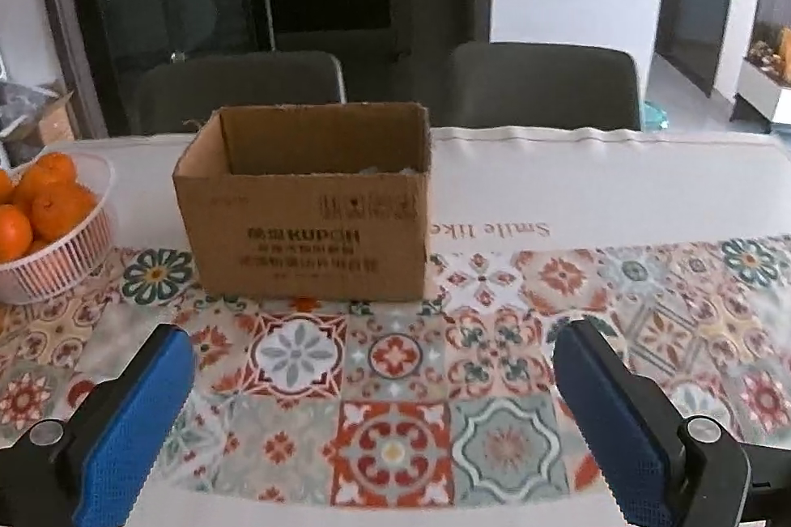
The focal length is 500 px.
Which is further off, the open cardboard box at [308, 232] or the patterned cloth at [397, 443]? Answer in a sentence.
For the open cardboard box at [308, 232] versus the patterned cloth at [397, 443], the deeper object is the open cardboard box.

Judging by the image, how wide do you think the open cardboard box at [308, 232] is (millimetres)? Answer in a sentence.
The span of the open cardboard box at [308, 232] from edge to edge is 229 mm.

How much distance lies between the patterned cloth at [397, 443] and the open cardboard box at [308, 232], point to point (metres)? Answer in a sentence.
The real-world distance between the patterned cloth at [397, 443] and the open cardboard box at [308, 232] is approximately 0.20 m.

